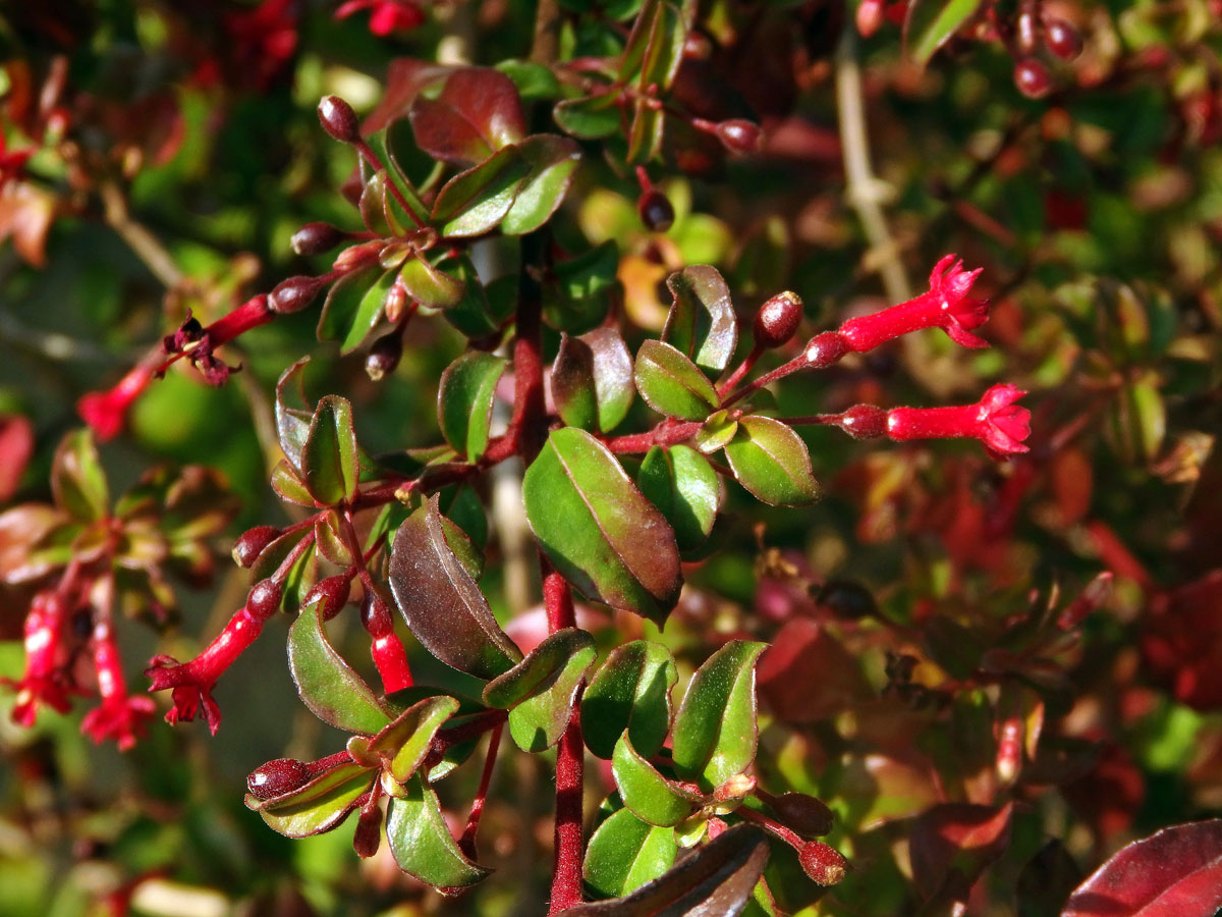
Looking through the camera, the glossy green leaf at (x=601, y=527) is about 14.1 centimeters away.
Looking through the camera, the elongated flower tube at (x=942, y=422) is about 14.8 centimeters away.
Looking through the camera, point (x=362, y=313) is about 15.6 centimeters away.
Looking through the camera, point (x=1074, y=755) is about 18.1 centimeters away.
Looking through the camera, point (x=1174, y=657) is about 21.9 centimeters away.
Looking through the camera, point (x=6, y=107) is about 21.9 centimeters away.
